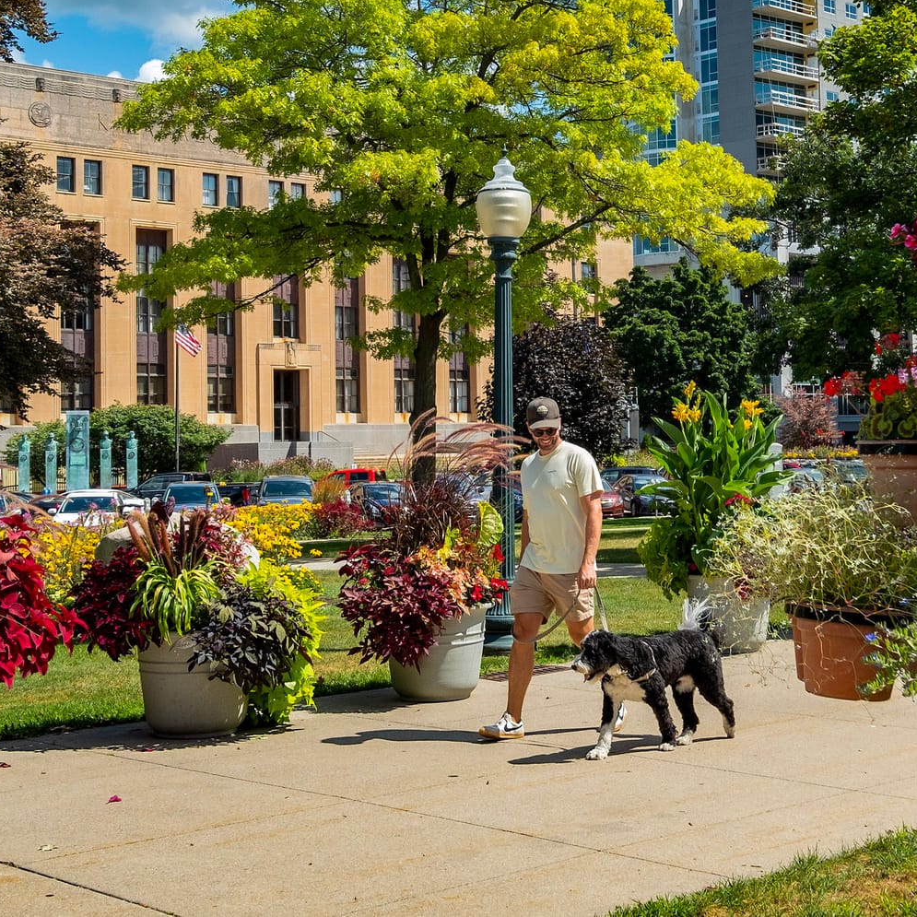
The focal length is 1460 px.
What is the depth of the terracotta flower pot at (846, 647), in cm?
429.3
